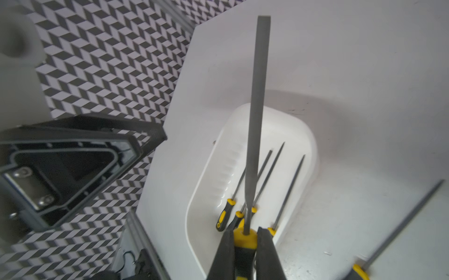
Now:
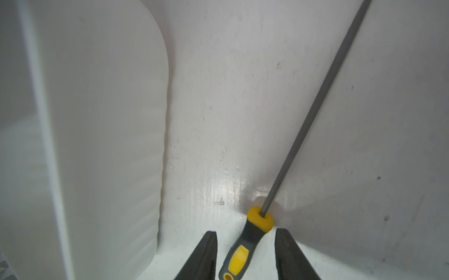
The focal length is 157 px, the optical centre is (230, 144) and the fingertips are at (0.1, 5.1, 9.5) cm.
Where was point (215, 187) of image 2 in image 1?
[326, 243]
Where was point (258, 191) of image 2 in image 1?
[359, 256]
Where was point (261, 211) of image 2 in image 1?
[363, 268]
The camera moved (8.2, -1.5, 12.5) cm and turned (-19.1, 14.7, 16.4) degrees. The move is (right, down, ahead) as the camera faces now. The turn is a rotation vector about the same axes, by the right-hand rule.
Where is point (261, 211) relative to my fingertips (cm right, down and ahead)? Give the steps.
Match in image 1: (363, 268)
Lens distortion: small, but non-square pixels can throw off triangulation
Depth ≈ 9.8 cm
Right of the camera ≈ 1.9 cm
Down from the camera ≈ 3.9 cm
Offset = (right, down, depth) - fingertips = (1.9, 3.9, 9.8) - (0.1, 5.1, 9.5) = (1.8, -1.2, 0.3) cm
Between the fingers? maybe
